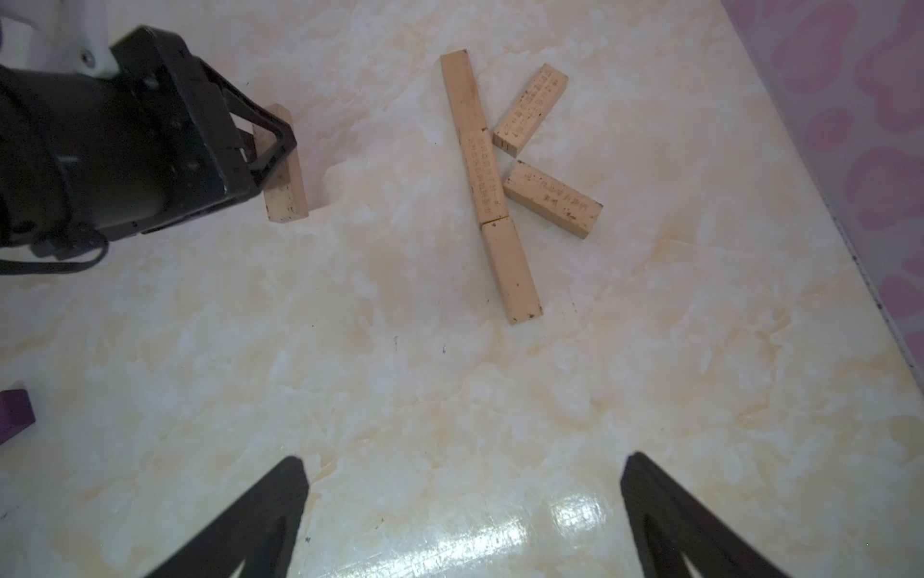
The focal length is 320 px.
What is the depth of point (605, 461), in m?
0.230
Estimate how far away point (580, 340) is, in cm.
24.6
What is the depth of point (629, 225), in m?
0.261
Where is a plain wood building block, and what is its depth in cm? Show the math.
Pixel: (502, 239)
Endpoints: (496, 220), (527, 320)
Span in pixels = sqrt((527 - 496)^2 + (320 - 220)^2) = 105 px
True span ≈ 7.5 cm
Depth = focal length * true span / span in pixels = 320 * 7.5 / 105 = 22.9 cm
